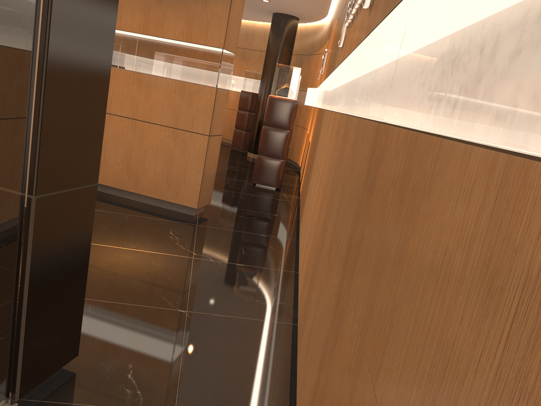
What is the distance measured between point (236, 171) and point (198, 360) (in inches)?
257

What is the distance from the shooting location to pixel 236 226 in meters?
5.26

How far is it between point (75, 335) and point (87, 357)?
0.22 m

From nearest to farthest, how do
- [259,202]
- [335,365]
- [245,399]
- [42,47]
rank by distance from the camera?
[335,365] → [42,47] → [245,399] → [259,202]

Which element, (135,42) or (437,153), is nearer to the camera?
(437,153)

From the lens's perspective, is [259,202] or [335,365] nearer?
[335,365]

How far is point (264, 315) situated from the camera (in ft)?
10.7

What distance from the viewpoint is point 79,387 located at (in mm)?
2177

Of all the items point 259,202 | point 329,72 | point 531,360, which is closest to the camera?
point 531,360

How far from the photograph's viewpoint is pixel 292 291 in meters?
3.76

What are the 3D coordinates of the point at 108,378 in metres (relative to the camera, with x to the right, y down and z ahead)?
(-0.79, 0.85, 2.28)

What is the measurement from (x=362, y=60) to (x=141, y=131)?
3.45 metres

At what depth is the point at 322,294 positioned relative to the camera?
2.06 m

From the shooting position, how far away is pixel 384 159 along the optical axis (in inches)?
51.4

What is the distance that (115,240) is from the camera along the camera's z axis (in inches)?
162

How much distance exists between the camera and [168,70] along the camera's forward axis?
5.08 metres

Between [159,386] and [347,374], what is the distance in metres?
1.39

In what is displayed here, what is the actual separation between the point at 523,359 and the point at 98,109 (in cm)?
191

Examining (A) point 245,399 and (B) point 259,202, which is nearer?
(A) point 245,399

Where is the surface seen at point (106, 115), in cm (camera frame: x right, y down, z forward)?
(-187, -100, 535)

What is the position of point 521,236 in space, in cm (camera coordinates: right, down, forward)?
(27, 4, 50)

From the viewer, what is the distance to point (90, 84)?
6.27ft

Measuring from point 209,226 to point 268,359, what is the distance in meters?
2.52
